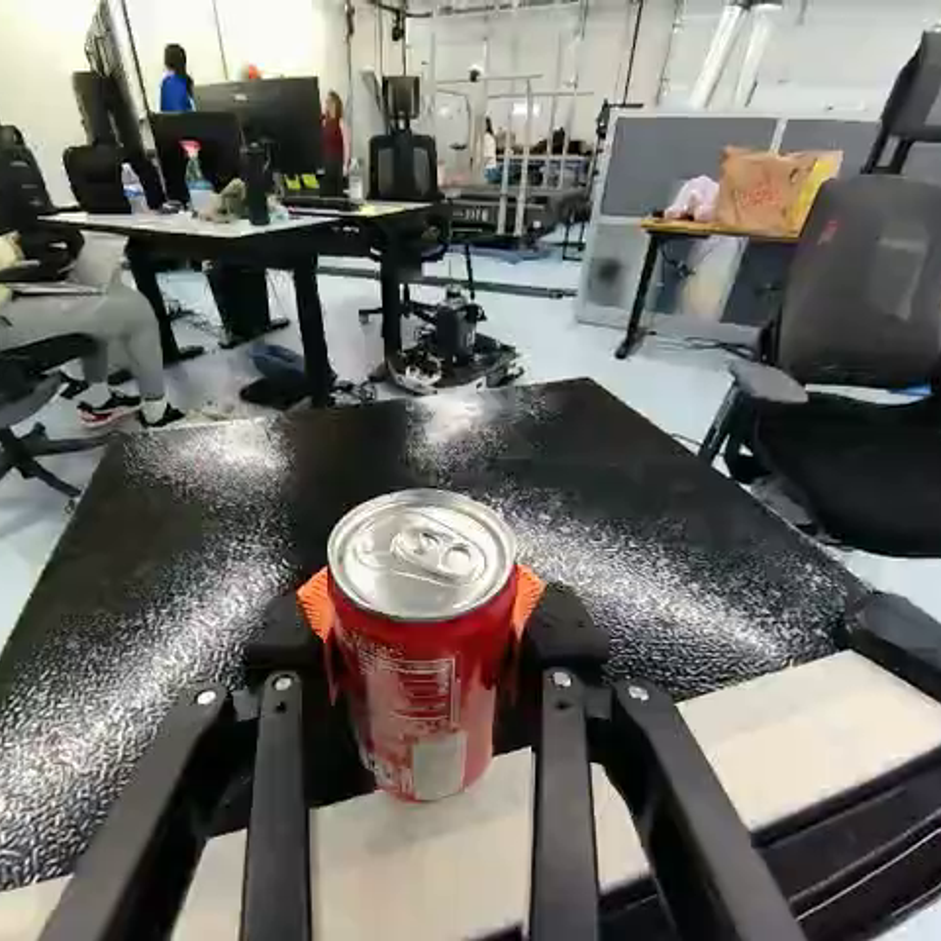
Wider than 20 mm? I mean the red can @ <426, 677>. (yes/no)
yes

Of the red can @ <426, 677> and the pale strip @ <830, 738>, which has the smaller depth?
the red can

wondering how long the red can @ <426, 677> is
approximately 108 mm

